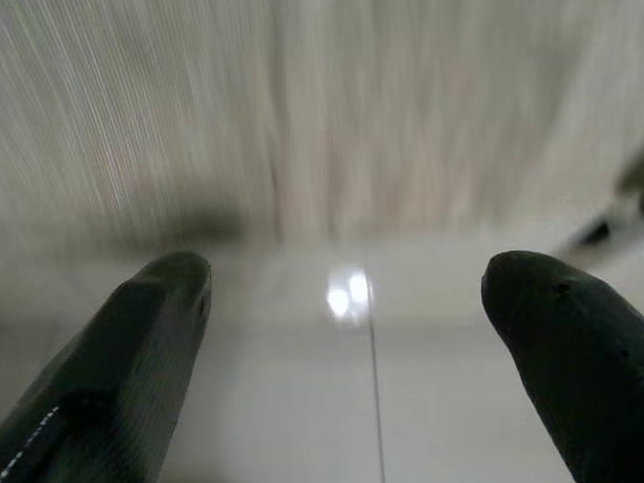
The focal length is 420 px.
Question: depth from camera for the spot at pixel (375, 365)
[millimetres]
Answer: 771 millimetres.

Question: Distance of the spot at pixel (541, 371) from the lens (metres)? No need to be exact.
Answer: 0.08 metres.

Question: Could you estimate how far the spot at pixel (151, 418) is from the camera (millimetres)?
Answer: 66 millimetres.

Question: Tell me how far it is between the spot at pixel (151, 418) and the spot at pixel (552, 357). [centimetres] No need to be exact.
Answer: 7 centimetres.

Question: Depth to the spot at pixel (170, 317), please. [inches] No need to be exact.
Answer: 3 inches.

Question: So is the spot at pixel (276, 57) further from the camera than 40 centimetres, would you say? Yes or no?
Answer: No.

